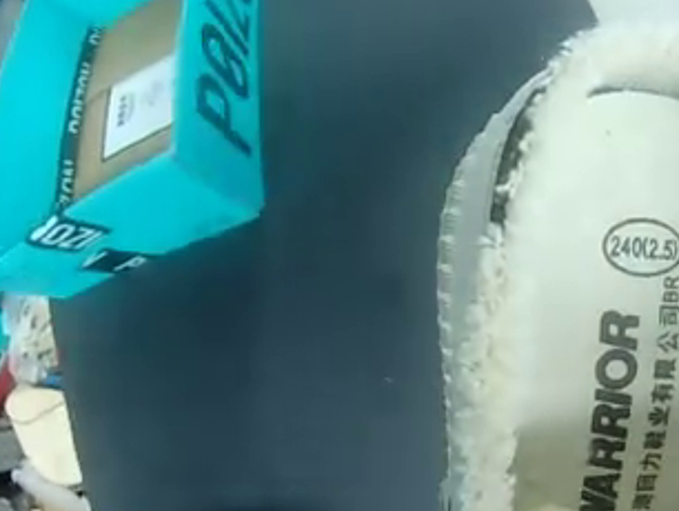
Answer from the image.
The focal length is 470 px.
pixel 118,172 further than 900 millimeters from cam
No.

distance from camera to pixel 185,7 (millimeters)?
About 333 millimeters.

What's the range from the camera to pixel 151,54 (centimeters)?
About 53.8 centimeters.

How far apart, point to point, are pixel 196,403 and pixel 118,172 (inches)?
About 11.1 inches.

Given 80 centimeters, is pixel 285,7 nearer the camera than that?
Yes.

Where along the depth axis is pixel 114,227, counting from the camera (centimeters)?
About 35.9 centimeters.

